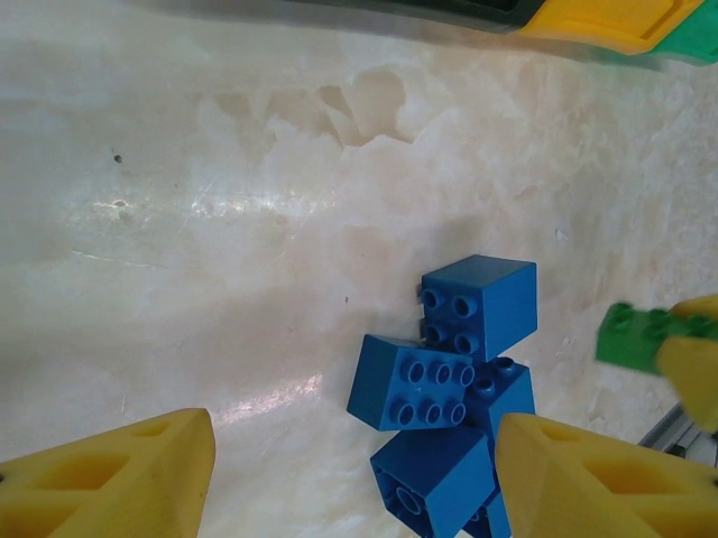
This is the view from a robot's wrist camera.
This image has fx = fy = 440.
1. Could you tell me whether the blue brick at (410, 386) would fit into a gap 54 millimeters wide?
Yep.
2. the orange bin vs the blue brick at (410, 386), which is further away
The orange bin is farther.
